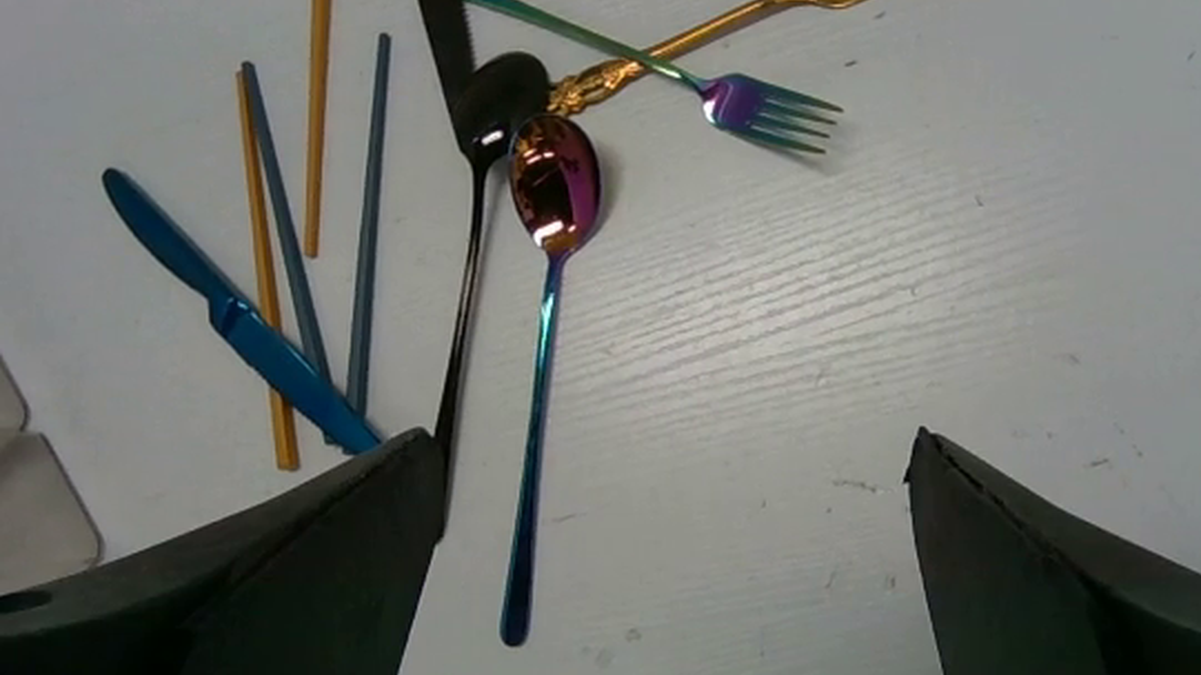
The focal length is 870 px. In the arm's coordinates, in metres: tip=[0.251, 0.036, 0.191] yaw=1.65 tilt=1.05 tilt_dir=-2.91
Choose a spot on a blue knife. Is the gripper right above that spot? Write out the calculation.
Blue knife: pixel (269, 354)
Where the gripper would land: (819, 471)
Error right in the image ≈ -0.240 m
Error up in the image ≈ 0.049 m
Image right, in the arm's axes = (cos(yaw), sin(yaw)) = (cos(1.65), sin(1.65)) = (-0.079, 0.997)
Image up, in the arm's axes = (-sin(yaw), cos(yaw)) = (-0.997, -0.079)
Move = error right × image right + error up × image up = -0.240 × (-0.079, 0.997) + 0.049 × (-0.997, -0.079) = (-0.030, -0.243) m
New position = tip + move = (0.251, 0.036) + (-0.030, -0.243) = (0.221, -0.207) m
Length of the move = √((-0.030)² + (-0.243)²) = 0.245 m
Lined up (within 0.02 m)? 0.245 ≥ 0.02, so no
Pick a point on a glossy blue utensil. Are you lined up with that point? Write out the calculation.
Glossy blue utensil: pixel (751, 109)
Where the gripper would land: (819, 471)
Error right in the image ≈ -0.025 m
Error up in the image ≈ 0.140 m
Image right, in the arm's axes = (cos(yaw), sin(yaw)) = (cos(1.65), sin(1.65)) = (-0.079, 0.997)
Image up, in the arm's axes = (-sin(yaw), cos(yaw)) = (-0.997, -0.079)
Move = error right × image right + error up × image up = -0.025 × (-0.079, 0.997) + 0.140 × (-0.997, -0.079) = (-0.138, -0.036) m
New position = tip + move = (0.251, 0.036) + (-0.138, -0.036) = (0.113, 0.000) m
Length of the move = √((-0.138)² + (-0.036)²) = 0.143 m
Lined up (within 0.02 m)? 0.143 ≥ 0.02, so no
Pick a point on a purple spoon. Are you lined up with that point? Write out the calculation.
Purple spoon: pixel (556, 176)
Where the gripper would land: (819, 471)
Error right in the image ≈ -0.097 m
Error up in the image ≈ 0.112 m
Image right, in the arm's axes = (cos(yaw), sin(yaw)) = (cos(1.65), sin(1.65)) = (-0.079, 0.997)
Image up, in the arm's axes = (-sin(yaw), cos(yaw)) = (-0.997, -0.079)
Move = error right × image right + error up × image up = -0.097 × (-0.079, 0.997) + 0.112 × (-0.997, -0.079) = (-0.104, -0.106) m
New position = tip + move = (0.251, 0.036) + (-0.104, -0.106) = (0.147, -0.070) m
Length of the move = √((-0.104)² + (-0.106)²) = 0.148 m
Lined up (within 0.02 m)? 0.148 ≥ 0.02, so no
